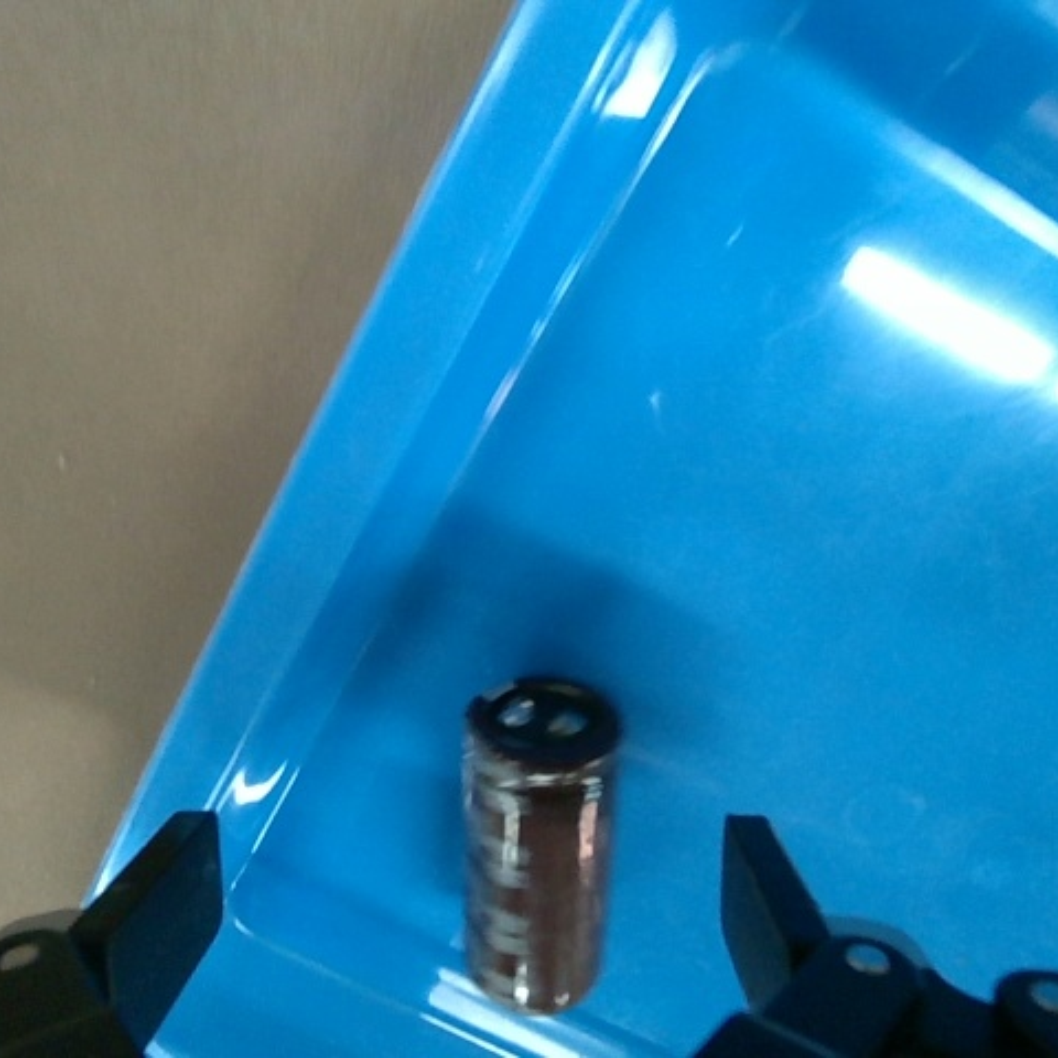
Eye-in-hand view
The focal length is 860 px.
The dark cylindrical electrolytic capacitor located at (536, 849) — how wide is it in reality? Tell me briefly.
Answer: 2.9 cm wide.
what length is the dark cylindrical electrolytic capacitor located at (536, 849)
Tell me briefly.
Answer: Approximately 6.7 cm.
distance from camera to the dark cylindrical electrolytic capacitor located at (536, 849)? Answer in a sentence.
Answer: It's about 15.8 cm away.
How far from the camera would you say the blue tray located at (871, 552) is? Tell me briefly.
Answer: Maybe 15.6 cm.
Please give distance of the dark cylindrical electrolytic capacitor located at (536, 849) from the blue tray located at (871, 552). Tell me briefly.
Answer: Around 8.3 cm.
